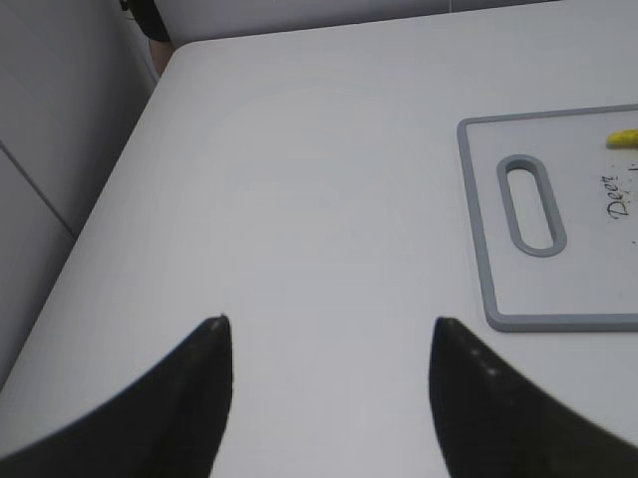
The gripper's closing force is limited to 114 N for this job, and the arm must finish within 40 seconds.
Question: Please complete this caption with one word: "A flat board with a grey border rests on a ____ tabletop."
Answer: White

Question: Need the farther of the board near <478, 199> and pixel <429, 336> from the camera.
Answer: the board near <478, 199>

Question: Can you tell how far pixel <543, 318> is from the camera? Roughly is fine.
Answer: 345 mm

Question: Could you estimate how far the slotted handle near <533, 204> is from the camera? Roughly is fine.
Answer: 413 mm

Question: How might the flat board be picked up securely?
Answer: It may be gripped through the elongated opening near its edge, while being kept level so that nothing on it slides off.

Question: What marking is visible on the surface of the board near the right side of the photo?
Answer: There is dark lettering in a handwritten style, only part of which is in view.

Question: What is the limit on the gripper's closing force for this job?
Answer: The closing force is limited to 114 N.

